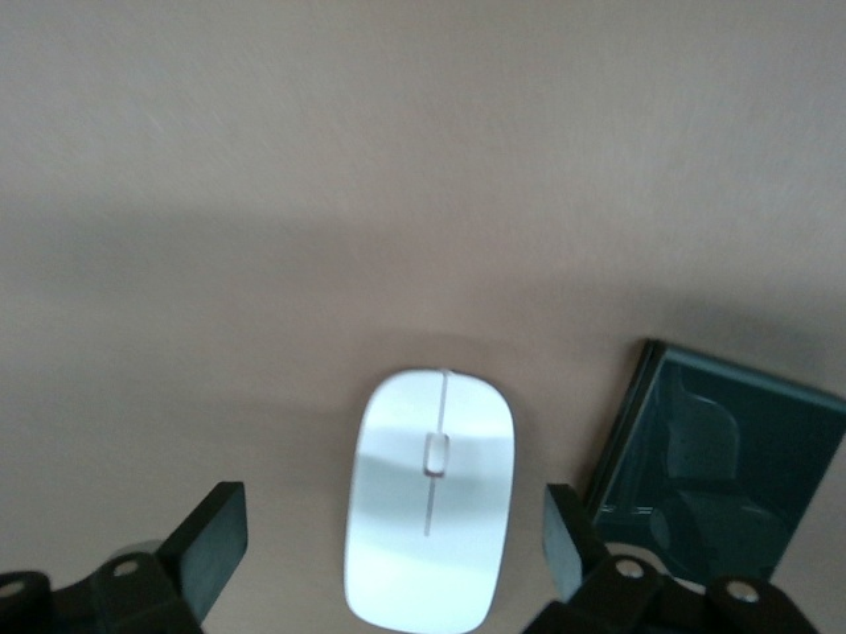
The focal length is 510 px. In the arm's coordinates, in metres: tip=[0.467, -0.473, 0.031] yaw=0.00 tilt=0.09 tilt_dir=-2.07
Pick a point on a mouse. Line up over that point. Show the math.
Mouse: pixel (430, 495)
Spot straight below the gripper: (400, 490)
Offset right in the picture ≈ 0.010 m
Offset up in the picture ≈ -0.002 m
Picture right, in the arm's axes = (cos(yaw), sin(yaw)) = (cos(0.00), sin(0.00)) = (1.000, 0.000)
Picture up, in the arm's axes = (-sin(yaw), cos(yaw)) = (0.000, 1.000)
Move = offset right * picture right + offset up * picture up = 0.010 * (1.000, 0.000) + (-0.002) * (0.000, 1.000) = (0.010, -0.002) m
Goal = tip + move = (0.467, -0.473) + (0.010, -0.002) = (0.477, -0.475) m
Length of the move = sqrt(0.010^2 + (-0.002)^2) = 0.010 m
Already lined up (within 0.02 m)? 0.010 < 0.02, so yes
